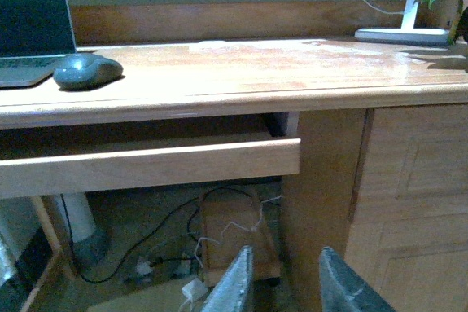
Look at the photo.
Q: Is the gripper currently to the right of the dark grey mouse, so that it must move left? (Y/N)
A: Y
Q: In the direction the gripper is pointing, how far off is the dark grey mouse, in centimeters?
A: 34 centimeters
